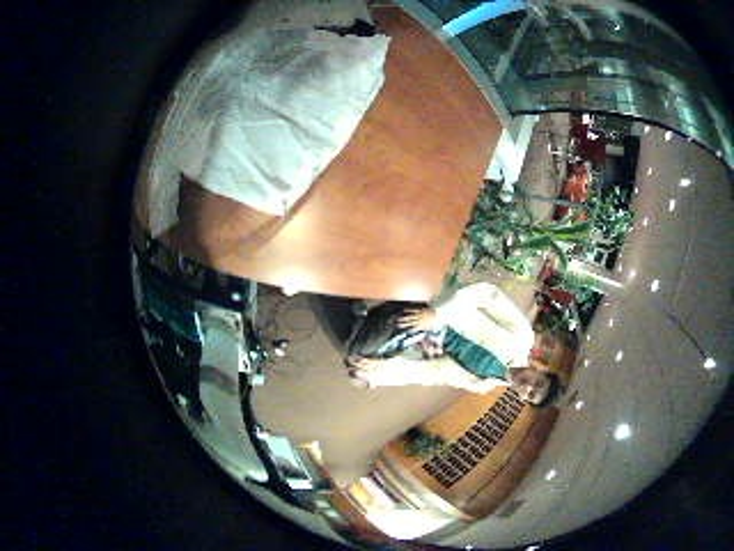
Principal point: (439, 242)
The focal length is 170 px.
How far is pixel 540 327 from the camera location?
516.9 centimetres

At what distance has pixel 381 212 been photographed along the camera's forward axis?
1.031ft

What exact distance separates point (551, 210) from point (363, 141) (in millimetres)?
4103

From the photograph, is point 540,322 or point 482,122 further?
point 540,322

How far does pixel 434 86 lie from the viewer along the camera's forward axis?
0.29 m

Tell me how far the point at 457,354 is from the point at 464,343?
73 mm

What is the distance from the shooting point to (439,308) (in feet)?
2.31

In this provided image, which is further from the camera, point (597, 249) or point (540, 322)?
point (540, 322)

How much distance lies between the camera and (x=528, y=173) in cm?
235.6

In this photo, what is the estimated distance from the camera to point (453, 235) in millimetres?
467

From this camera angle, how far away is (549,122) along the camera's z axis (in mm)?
2475

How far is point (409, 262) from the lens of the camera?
394mm

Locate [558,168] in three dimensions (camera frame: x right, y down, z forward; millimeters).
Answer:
(2601, -1629, 3152)

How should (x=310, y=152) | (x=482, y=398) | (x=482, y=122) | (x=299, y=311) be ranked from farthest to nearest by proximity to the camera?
(x=482, y=398) > (x=299, y=311) > (x=482, y=122) > (x=310, y=152)

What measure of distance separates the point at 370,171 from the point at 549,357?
22.027 ft

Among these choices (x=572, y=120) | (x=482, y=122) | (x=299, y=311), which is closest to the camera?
(x=482, y=122)

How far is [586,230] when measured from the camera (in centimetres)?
42.7

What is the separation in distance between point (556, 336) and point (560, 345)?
37.0cm

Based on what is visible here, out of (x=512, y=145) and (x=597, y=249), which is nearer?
(x=512, y=145)

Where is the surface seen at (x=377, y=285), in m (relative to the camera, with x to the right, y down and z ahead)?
(-0.136, 0.093, 0.351)

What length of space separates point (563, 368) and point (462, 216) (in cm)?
661.6

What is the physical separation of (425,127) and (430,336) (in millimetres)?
797

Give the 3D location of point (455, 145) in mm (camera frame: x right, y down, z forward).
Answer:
(35, -234, 382)
